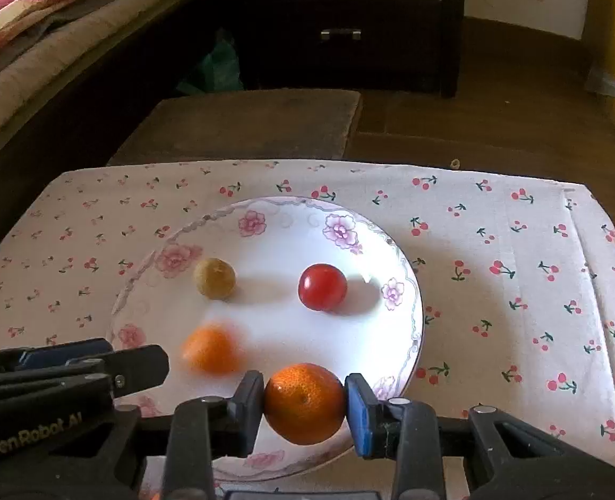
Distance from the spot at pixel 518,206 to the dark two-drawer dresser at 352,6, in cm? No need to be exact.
Around 72 cm.
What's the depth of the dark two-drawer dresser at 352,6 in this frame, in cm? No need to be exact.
77 cm from the camera.
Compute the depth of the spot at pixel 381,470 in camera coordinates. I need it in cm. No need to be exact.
18 cm or so.
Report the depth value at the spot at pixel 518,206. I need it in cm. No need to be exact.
The camera is 28 cm from the spot at pixel 518,206.
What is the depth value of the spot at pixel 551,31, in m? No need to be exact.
Close to 0.97 m.
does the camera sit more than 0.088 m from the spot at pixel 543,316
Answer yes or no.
Yes
